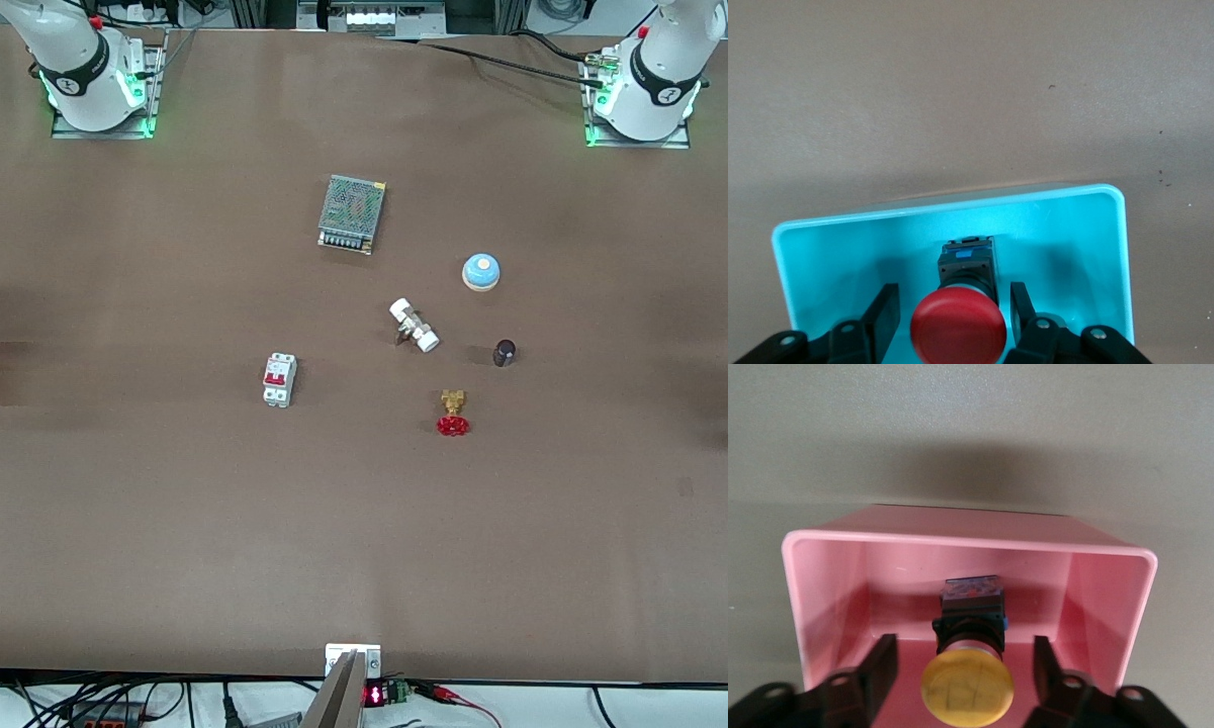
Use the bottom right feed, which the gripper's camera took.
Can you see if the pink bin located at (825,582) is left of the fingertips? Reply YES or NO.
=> YES.
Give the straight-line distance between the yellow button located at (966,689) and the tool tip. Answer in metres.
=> 0.040 metres from the fingertips.
